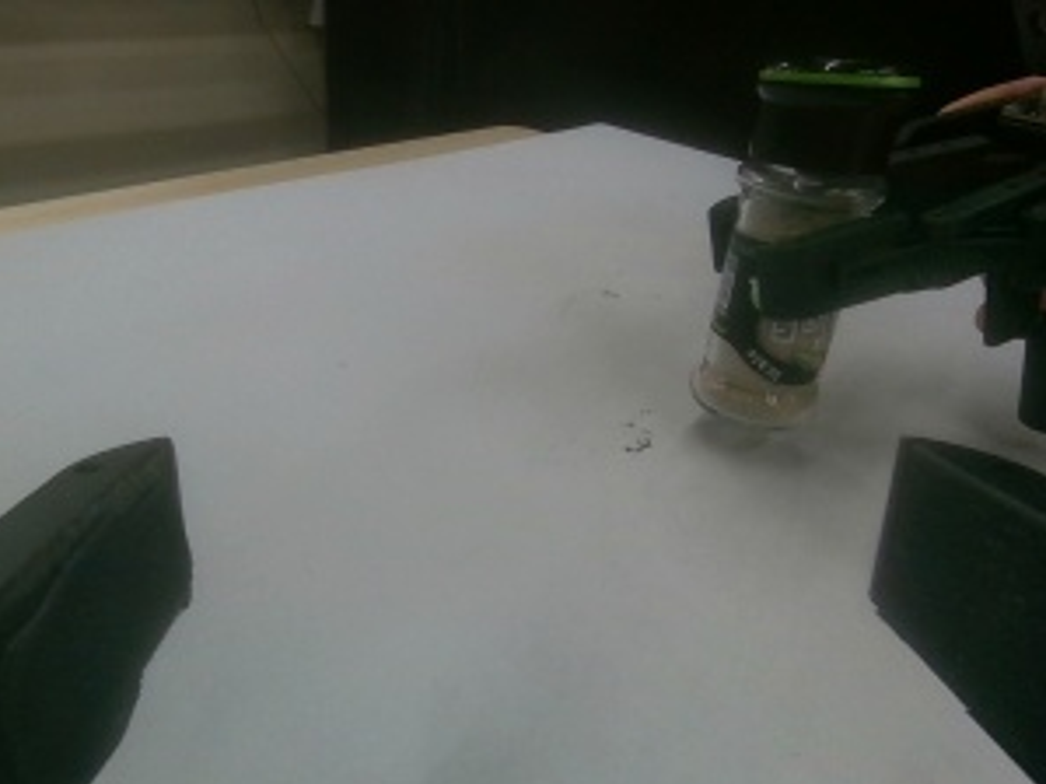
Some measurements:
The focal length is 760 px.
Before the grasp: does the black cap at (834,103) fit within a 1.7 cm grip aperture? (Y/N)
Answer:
N
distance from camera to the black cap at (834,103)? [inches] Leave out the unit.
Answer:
8
